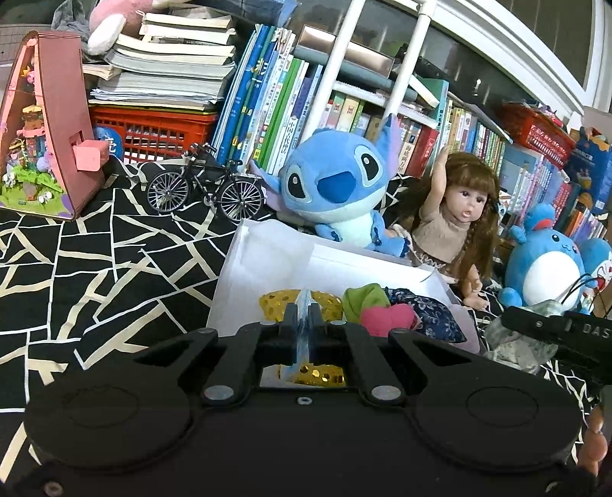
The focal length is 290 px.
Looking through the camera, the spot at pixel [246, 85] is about 37 cm away.
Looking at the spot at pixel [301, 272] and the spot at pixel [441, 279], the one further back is the spot at pixel [441, 279].
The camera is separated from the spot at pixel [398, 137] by 40 cm.
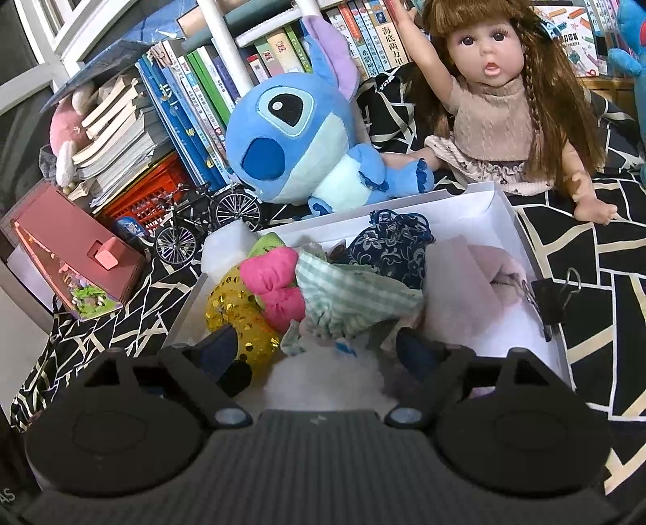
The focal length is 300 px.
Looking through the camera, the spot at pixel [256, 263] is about 21 cm away.
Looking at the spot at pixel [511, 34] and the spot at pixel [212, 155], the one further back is the spot at pixel [212, 155].
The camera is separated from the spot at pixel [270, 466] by 4 cm.
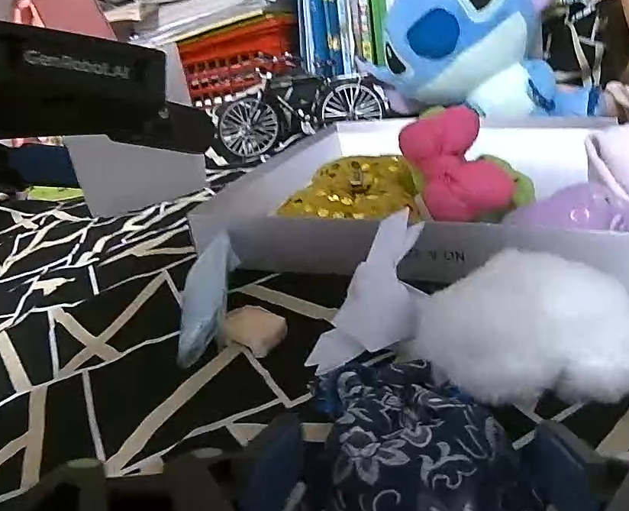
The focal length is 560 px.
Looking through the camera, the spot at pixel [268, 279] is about 32 cm away.
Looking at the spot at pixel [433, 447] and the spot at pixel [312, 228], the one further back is the spot at pixel [312, 228].
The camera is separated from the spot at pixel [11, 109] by 13 cm.
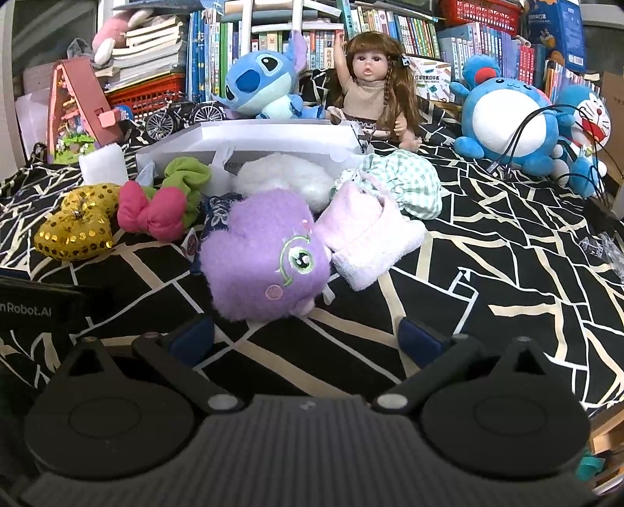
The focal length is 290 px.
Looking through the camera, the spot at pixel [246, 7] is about 45 cm away.
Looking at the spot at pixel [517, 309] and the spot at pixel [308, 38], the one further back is the spot at pixel [308, 38].
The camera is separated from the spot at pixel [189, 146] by 46 cm.
